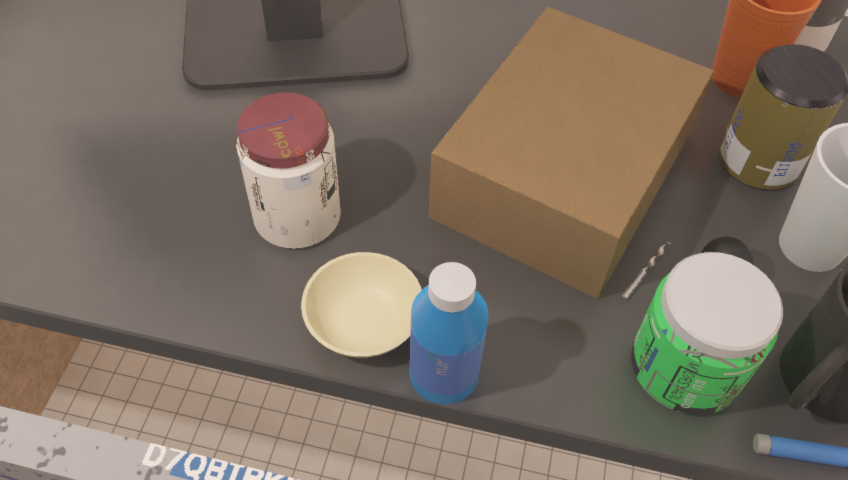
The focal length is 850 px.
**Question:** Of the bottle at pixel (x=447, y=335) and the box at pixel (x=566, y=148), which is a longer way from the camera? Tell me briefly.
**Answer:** The box is further away.

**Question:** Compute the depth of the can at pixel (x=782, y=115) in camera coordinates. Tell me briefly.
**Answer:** Looks like 68.5 centimetres.

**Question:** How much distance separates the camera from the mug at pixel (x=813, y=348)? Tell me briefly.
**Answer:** 60.1 centimetres, roughly.

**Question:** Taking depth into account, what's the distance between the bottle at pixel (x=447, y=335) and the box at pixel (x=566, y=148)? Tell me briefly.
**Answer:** 20.1 centimetres

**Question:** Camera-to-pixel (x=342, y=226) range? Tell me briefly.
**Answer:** Pixel (x=342, y=226) sits about 72.3 centimetres away.

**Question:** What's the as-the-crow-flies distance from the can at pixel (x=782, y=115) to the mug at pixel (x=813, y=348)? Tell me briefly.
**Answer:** Just about 19.6 centimetres.

